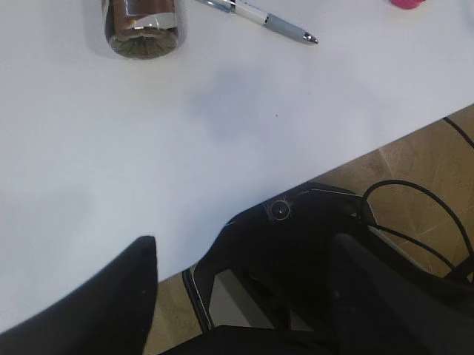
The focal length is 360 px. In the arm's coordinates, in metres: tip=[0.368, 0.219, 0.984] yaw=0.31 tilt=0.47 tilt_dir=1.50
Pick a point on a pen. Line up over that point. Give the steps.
Pen: pixel (270, 21)
Spot straight below the gripper: (197, 215)
Gap right in the picture ≈ 0.067 m
Gap up in the picture ≈ 0.183 m
Picture right, in the arm's axes = (cos(yaw), sin(yaw)) = (cos(0.31), sin(0.31)) = (0.952, 0.305)
Picture up, in the arm's axes = (-sin(yaw), cos(yaw)) = (-0.305, 0.952)
Move = gap right × picture right + gap up × picture up = 0.067 × (0.952, 0.305) + 0.183 × (-0.305, 0.952) = (0.008, 0.195) m
Goal = tip + move = (0.368, 0.219) + (0.008, 0.195) = (0.376, 0.414) m
Distance to move = √(0.008² + 0.195²) = 0.195 m
Lined up already (within 0.02 m)? 0.195 ≥ 0.02, so no
